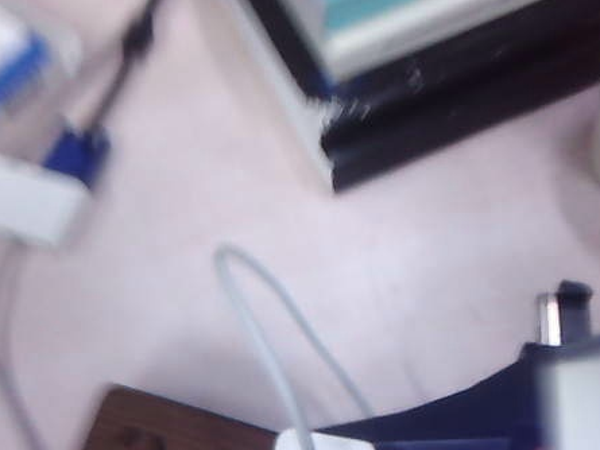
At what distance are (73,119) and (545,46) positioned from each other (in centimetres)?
27.8

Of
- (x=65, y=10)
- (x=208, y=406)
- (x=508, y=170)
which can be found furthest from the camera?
(x=65, y=10)

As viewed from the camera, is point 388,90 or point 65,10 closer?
point 388,90

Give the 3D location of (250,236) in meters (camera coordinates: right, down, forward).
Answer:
(-0.028, 0.006, 0.342)

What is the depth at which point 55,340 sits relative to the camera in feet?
1.050

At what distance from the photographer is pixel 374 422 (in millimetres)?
206

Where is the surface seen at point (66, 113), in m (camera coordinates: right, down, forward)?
(-0.146, -0.069, 0.385)

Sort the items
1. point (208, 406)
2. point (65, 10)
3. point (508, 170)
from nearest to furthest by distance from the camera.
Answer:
1. point (208, 406)
2. point (508, 170)
3. point (65, 10)

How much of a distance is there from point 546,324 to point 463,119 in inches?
5.93

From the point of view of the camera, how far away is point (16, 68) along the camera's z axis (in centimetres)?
37.5

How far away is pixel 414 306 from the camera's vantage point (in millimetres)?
319

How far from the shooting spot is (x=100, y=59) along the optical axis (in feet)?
1.318

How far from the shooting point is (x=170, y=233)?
0.345m

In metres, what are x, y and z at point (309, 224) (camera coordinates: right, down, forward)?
(0.005, 0.000, 0.343)

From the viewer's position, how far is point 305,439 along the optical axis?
0.623 feet

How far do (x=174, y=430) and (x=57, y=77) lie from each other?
0.241 meters

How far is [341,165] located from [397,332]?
0.093 metres

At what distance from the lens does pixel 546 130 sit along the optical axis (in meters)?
0.360

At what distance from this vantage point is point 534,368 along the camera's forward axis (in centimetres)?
18.9

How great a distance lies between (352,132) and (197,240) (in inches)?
4.09

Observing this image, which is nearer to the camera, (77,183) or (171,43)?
(77,183)

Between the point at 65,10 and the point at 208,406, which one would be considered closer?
the point at 208,406

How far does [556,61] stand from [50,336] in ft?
1.023
